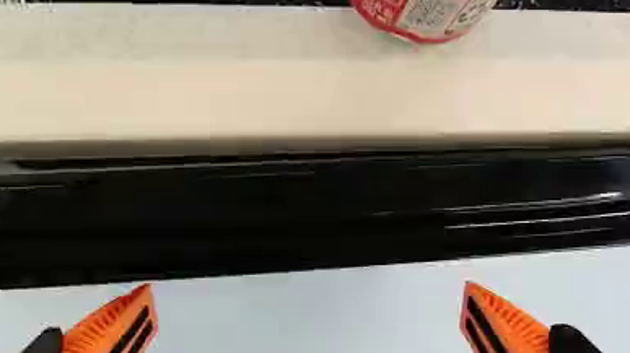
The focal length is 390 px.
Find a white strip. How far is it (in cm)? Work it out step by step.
Location: (105, 78)
Edge pixels: (286, 9), (289, 149)
Span in the image = √((289 − 286)² + (149 − 9)²) = 140 px
True span ≈ 5.2 cm
Distance from the camera = focal length × true span ÷ span in the image = 390 × 5.2 ÷ 140 = 14.5 cm
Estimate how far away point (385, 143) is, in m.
0.145
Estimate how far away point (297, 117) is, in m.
0.138
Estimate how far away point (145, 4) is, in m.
0.144
